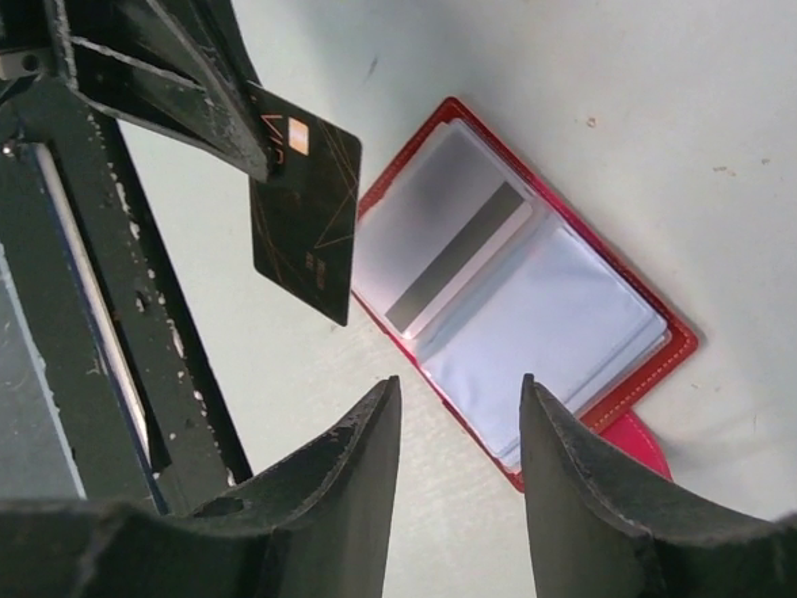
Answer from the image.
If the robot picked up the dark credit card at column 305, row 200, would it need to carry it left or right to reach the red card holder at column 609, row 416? Right
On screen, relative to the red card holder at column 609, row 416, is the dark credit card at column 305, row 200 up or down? Up
